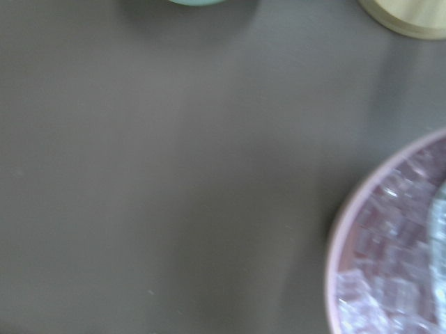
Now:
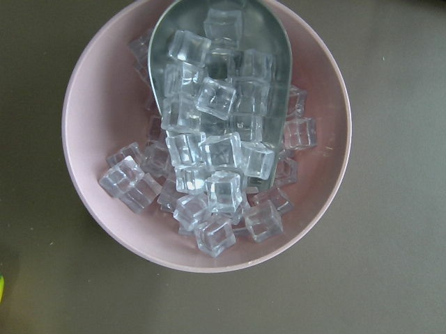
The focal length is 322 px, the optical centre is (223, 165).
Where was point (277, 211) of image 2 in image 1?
out of view
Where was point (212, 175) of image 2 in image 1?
out of view
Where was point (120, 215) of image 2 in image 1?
out of view
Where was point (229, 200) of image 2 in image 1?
out of view
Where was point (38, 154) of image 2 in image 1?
[259, 283]
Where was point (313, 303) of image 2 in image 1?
out of view
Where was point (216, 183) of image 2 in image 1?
out of view
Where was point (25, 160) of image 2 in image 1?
[245, 289]
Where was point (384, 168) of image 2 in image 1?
out of view
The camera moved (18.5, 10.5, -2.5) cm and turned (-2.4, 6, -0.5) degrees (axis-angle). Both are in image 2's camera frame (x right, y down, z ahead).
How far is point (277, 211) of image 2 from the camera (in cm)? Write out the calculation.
In image 1: out of view, so can't triangulate
Depth by eye ≈ 25.0 cm
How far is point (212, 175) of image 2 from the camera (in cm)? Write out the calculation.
In image 1: out of view, so can't triangulate
Depth by eye ≈ 23.4 cm
